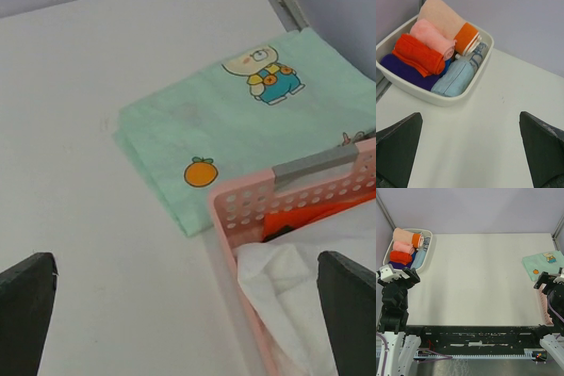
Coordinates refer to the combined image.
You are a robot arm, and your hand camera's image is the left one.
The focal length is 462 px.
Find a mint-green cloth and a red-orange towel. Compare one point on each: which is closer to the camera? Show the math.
Mint-green cloth: pixel (251, 122), depth ≈ 52.1 cm
Red-orange towel: pixel (310, 215), depth ≈ 44.7 cm
Depths: 44.7 < 52.1
Answer: red-orange towel
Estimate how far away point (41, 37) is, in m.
0.63
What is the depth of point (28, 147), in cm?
53.5
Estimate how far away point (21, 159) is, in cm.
52.7
